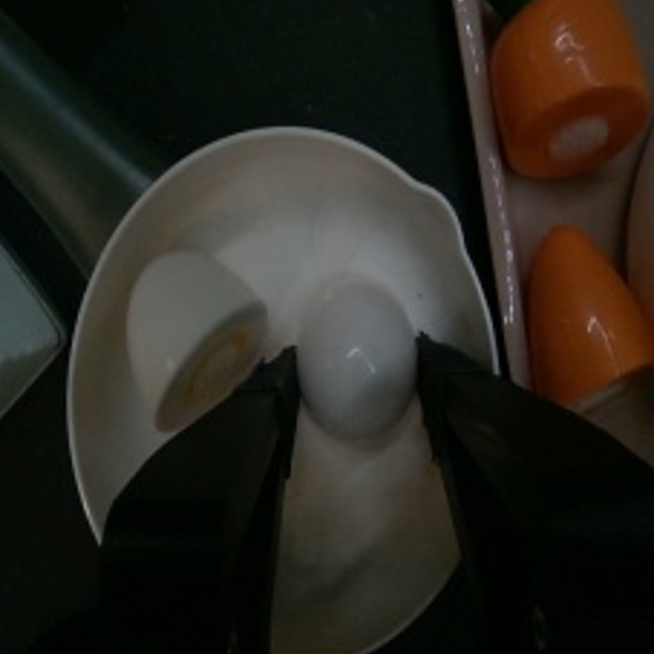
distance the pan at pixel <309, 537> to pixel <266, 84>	11.0 cm.
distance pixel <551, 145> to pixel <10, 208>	16.8 cm.
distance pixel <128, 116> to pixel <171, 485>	10.6 cm.
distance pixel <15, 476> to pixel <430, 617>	15.1 cm.
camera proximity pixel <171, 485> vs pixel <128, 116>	Pixel <171, 485>.
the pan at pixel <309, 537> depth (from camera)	14.8 cm.
